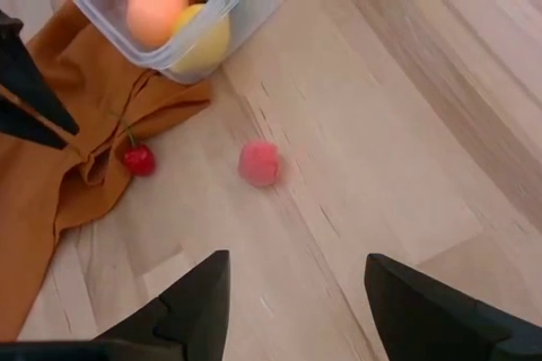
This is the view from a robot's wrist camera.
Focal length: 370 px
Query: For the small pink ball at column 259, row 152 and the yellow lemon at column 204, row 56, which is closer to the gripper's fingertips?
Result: The small pink ball.
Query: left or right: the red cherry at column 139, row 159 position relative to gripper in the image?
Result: Left.
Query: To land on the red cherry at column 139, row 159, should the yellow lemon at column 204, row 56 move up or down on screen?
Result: Down.
